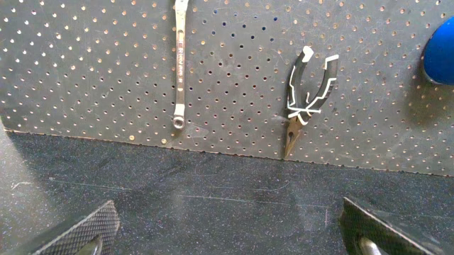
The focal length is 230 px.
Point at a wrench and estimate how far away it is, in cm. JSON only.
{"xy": [180, 64], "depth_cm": 31.1}
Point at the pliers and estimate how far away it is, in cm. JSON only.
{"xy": [295, 81], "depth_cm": 32.0}
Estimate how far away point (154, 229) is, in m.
0.252
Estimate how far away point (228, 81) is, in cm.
33.0
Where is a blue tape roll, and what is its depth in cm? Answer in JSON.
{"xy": [439, 42], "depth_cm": 29.0}
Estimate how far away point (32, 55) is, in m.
0.321
